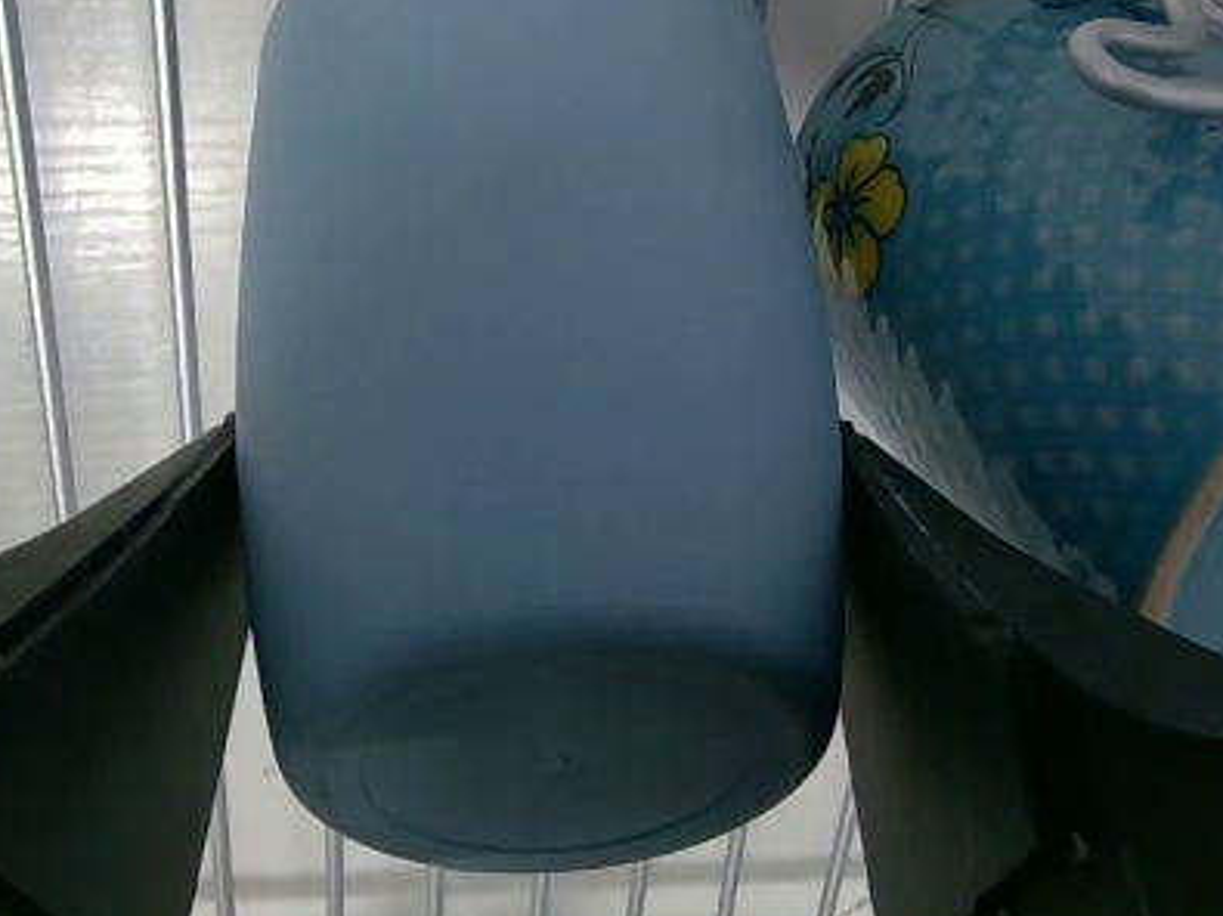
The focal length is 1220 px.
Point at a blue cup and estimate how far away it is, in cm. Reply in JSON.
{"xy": [540, 413], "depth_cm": 11.2}
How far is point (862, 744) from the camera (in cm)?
12.0
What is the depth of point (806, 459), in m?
0.120
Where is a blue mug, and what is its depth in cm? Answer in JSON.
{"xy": [1209, 357], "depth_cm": 12.0}
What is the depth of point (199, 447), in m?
0.134
